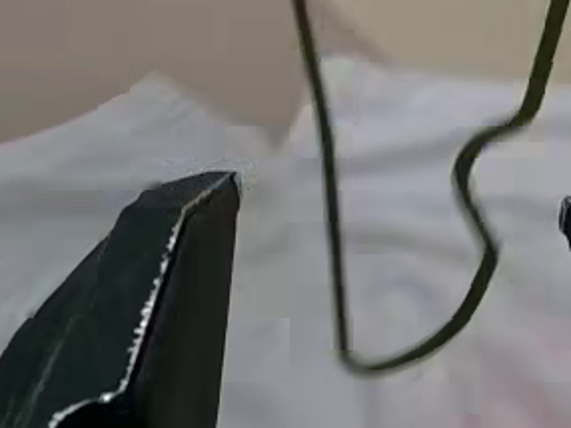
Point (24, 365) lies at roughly 6.6 cm from the camera.
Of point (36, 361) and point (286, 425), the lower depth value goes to point (36, 361).
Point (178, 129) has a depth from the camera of 44.3 cm.
